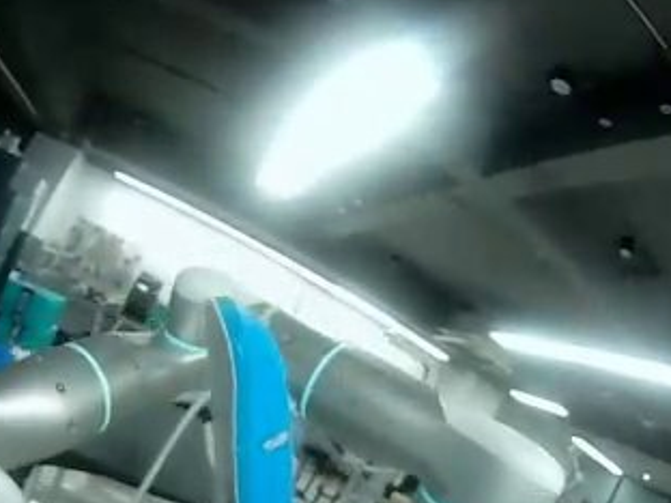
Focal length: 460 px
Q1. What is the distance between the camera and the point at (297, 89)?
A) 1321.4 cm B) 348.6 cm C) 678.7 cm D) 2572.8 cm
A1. B

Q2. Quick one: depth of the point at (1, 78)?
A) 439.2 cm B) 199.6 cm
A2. A

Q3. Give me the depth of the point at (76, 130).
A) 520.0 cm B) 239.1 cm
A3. A

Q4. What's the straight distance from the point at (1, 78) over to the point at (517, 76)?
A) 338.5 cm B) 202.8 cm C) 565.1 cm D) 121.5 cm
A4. C

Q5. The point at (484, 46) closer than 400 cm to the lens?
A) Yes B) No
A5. A

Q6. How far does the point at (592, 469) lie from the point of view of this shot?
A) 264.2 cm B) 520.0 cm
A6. B

